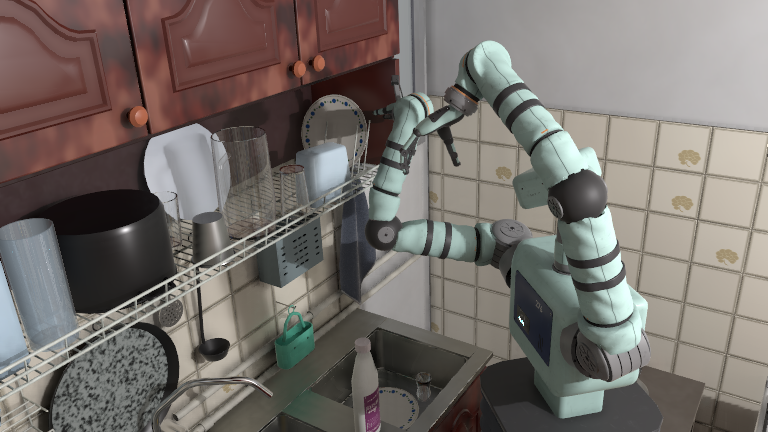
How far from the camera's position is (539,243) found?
148.4 cm

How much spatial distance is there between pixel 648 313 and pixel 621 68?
851 millimetres

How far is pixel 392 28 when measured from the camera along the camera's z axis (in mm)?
1655

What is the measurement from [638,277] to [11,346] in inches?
75.64

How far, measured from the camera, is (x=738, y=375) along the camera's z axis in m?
2.21

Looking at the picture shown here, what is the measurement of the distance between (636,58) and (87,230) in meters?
1.64

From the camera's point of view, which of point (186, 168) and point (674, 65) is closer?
point (186, 168)

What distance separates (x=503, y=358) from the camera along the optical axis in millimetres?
2731

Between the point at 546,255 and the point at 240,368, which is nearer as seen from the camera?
the point at 546,255

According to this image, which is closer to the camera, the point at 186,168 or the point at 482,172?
the point at 186,168

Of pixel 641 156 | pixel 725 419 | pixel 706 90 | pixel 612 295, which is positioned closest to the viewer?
pixel 612 295

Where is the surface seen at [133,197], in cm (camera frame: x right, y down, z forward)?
(-47.9, -3.5, 127.3)

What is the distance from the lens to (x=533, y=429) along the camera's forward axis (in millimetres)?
1417

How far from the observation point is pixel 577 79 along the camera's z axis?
7.081ft

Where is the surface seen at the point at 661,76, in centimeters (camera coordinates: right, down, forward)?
(84.1, -42.3, 201.5)

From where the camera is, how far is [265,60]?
130.1cm

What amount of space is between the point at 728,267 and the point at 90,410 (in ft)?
6.12

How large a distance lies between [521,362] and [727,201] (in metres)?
0.91

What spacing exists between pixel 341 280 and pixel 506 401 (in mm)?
798

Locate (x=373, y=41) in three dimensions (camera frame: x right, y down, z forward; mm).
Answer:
(-25, -419, 1597)

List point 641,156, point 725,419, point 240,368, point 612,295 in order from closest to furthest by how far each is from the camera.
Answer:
point 612,295, point 240,368, point 641,156, point 725,419

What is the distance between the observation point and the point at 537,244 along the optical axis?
4.856 feet

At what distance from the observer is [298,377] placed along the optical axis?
1.99 metres
